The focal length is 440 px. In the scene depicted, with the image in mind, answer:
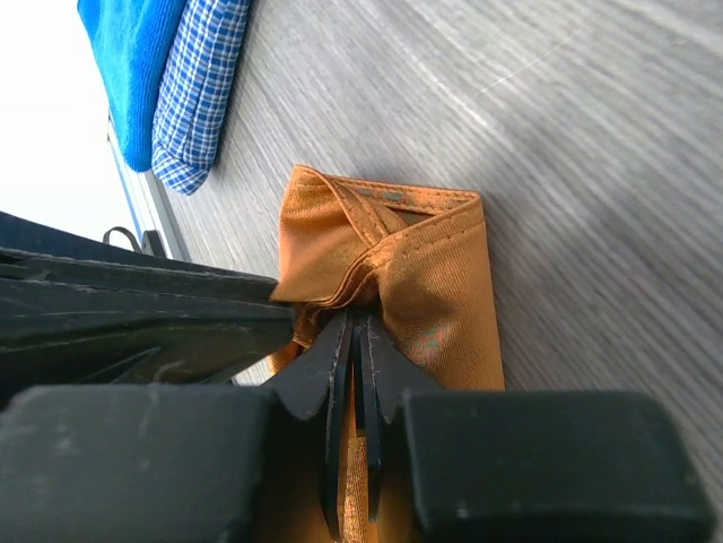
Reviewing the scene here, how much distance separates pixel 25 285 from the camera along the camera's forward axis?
0.083 meters

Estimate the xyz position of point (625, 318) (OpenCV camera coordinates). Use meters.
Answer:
(0.055, 0.010, 0.091)

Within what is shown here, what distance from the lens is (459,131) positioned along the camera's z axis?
0.120 m

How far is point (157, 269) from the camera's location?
10.6cm

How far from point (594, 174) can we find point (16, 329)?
4.52 inches

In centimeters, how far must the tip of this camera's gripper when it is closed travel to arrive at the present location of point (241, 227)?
12.4

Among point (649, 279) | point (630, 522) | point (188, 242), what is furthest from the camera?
point (188, 242)

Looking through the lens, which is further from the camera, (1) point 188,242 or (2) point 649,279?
(1) point 188,242

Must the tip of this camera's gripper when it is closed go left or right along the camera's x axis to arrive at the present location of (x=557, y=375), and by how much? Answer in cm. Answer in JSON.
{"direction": "right", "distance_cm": 4.9}

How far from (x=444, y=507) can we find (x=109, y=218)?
67.6 centimetres

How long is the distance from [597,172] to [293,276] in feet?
0.269

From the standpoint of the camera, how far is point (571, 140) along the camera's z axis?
96 mm

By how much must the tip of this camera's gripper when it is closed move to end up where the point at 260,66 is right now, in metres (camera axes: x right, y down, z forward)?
(-0.045, -0.114, 0.056)

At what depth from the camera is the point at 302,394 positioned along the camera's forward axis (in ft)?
0.258

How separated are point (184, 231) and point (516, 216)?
282 millimetres

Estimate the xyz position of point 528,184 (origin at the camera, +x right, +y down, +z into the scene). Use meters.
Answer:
(0.039, -0.021, 0.105)

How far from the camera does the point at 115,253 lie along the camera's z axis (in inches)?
4.06

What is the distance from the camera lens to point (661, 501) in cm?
3.0

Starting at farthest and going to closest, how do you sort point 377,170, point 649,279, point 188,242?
point 188,242 → point 377,170 → point 649,279

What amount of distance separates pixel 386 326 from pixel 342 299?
0.61 inches

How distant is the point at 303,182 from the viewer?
0.142 m

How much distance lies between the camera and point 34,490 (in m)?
0.030

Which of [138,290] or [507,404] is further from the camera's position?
[138,290]

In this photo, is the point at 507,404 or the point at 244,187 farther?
the point at 244,187

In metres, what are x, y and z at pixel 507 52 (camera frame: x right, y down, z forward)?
(0.035, -0.052, 0.105)

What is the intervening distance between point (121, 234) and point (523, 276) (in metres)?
0.401

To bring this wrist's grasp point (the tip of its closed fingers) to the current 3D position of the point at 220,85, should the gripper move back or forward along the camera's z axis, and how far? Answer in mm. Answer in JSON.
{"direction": "forward", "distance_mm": 72}
